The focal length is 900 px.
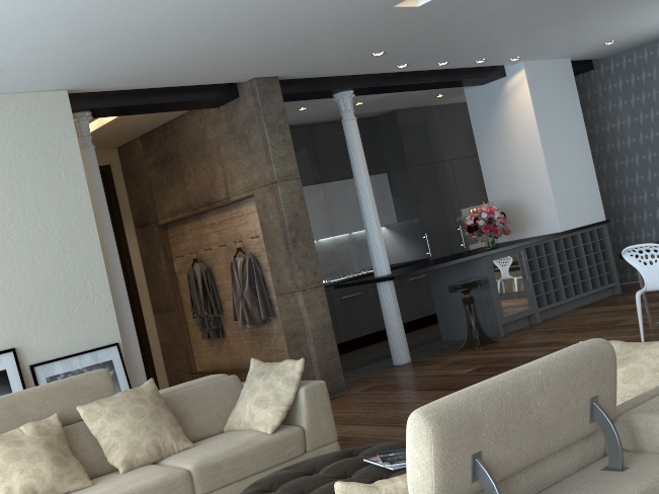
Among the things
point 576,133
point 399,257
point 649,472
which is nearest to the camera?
point 649,472

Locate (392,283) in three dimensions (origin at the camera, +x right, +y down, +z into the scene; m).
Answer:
(0.65, 0.38, 9.34)

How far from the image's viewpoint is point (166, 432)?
16.9 ft

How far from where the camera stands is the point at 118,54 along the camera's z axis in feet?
20.6

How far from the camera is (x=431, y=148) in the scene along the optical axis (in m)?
12.6

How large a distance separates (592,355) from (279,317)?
6.22m

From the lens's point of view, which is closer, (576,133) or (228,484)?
(228,484)

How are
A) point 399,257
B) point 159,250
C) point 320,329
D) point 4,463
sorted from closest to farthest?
1. point 4,463
2. point 320,329
3. point 159,250
4. point 399,257

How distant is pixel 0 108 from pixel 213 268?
3266mm

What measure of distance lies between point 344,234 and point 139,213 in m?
3.11

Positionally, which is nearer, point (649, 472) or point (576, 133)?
point (649, 472)

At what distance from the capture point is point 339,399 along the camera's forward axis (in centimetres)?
808

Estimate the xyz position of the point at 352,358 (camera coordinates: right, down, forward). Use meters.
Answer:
(0.28, 1.32, 10.60)

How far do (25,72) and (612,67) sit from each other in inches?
316

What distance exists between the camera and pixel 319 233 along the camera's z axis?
38.5 feet

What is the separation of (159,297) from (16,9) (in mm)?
5644

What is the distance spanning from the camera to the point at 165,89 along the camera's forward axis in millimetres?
7869

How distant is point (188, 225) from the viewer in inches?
380

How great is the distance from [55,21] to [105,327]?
8.44 ft

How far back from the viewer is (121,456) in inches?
196

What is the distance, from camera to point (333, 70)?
8569mm

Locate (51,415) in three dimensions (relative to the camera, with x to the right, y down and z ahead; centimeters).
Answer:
(-157, 95, 509)
